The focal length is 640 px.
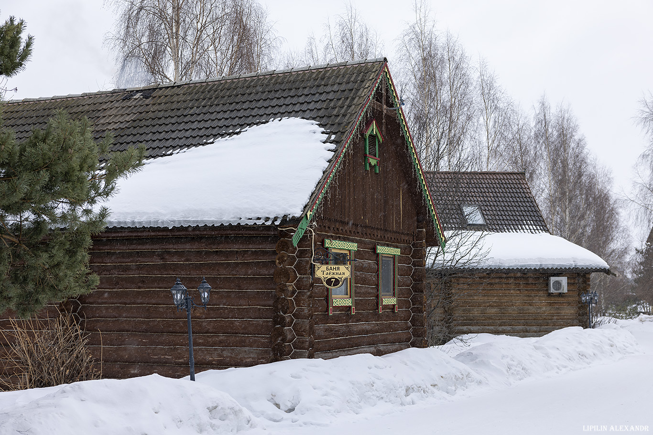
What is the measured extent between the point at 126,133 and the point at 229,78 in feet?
8.39

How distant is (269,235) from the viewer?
1052 centimetres

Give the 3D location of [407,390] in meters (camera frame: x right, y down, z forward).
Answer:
(1.26, 2.71, 9.96)

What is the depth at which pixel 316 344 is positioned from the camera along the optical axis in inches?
432

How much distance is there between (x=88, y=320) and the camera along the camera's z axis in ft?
37.9

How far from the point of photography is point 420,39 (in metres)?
27.1

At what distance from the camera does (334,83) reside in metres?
12.5

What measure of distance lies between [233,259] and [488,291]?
12.2 metres

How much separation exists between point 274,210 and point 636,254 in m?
42.3

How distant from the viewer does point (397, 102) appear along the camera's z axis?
43.1 feet

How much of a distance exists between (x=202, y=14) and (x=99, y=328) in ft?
48.0

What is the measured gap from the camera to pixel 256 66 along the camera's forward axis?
25.1 meters

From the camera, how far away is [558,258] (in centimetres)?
2017

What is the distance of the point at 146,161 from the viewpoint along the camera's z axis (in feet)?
41.5

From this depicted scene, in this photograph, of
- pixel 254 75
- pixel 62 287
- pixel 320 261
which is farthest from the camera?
pixel 254 75

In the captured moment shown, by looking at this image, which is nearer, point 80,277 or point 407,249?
point 80,277

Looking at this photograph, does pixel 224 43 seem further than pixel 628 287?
No

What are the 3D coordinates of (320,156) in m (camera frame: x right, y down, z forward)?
(-0.10, -1.03, 10.72)

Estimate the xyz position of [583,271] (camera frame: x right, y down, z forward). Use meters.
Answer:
(8.23, 1.74, 20.36)

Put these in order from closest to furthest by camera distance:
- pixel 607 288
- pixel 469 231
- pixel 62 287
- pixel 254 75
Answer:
pixel 62 287, pixel 254 75, pixel 469 231, pixel 607 288

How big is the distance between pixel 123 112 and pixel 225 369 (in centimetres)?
693

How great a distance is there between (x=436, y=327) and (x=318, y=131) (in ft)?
27.1

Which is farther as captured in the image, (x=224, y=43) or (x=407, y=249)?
(x=224, y=43)
